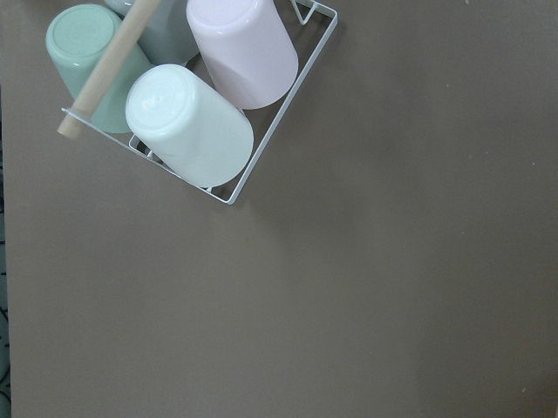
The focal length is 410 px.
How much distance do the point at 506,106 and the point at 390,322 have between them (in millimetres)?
232

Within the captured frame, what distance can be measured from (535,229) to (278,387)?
0.912 ft

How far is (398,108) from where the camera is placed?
400mm

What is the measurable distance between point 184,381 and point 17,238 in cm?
24.8

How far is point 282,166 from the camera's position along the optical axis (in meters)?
0.412

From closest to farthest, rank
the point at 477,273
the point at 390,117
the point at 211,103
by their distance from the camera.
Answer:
1. the point at 211,103
2. the point at 477,273
3. the point at 390,117

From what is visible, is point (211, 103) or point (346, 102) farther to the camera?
point (346, 102)

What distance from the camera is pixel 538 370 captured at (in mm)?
350

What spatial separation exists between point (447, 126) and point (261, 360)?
28.8cm

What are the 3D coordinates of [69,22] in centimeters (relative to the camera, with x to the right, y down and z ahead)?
(-15.2, -13.7, 29.2)

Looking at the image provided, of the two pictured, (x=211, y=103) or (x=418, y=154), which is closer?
(x=211, y=103)

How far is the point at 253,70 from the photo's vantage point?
0.994 ft

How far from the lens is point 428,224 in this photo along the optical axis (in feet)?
1.251

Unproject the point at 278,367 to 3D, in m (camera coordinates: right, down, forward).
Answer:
(-0.001, 0.149, 0.387)

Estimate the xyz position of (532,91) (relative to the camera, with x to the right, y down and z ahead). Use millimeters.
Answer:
(239, -113, 381)

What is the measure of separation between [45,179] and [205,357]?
0.875 ft

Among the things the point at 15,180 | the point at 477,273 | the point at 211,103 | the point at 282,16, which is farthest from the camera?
the point at 15,180

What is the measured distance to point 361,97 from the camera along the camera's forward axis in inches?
16.05

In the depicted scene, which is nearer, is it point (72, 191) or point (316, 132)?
point (316, 132)

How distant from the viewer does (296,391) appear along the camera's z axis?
15.01 inches

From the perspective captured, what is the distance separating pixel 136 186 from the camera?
0.435 meters

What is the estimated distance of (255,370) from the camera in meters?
0.390

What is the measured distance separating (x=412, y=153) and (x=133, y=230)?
0.295 meters
